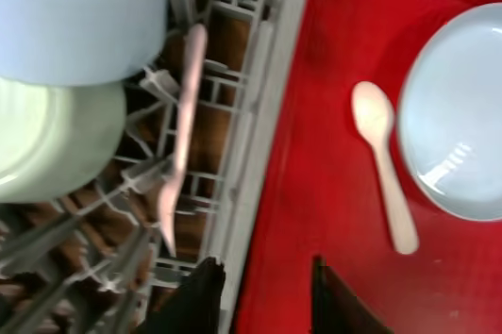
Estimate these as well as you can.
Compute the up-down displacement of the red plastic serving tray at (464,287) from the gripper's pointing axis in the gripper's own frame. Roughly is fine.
17 centimeters down
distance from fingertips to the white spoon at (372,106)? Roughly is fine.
about 20 centimeters
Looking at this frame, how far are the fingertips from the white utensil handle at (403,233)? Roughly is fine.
about 22 centimeters
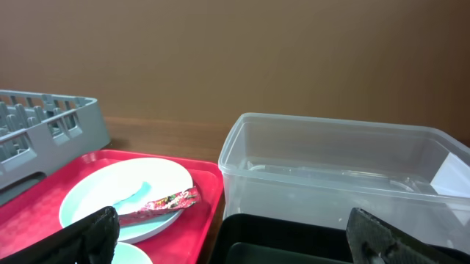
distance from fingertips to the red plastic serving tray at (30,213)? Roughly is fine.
about 40 centimeters
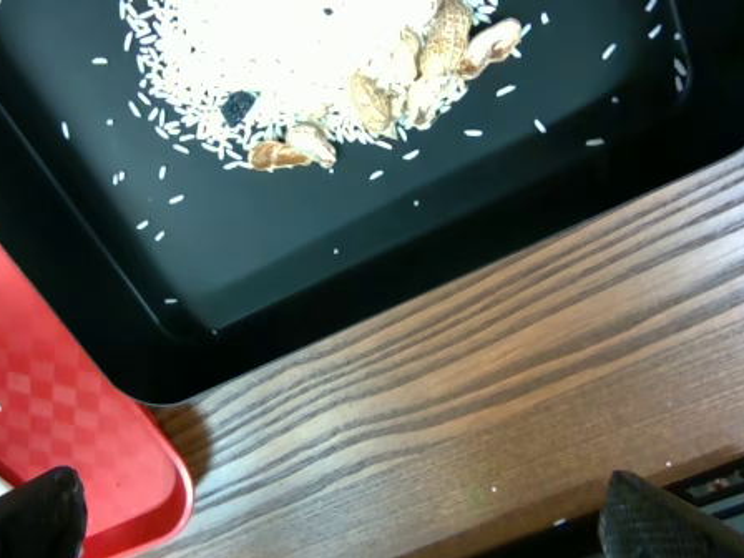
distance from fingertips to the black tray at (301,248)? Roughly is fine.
about 15 centimeters
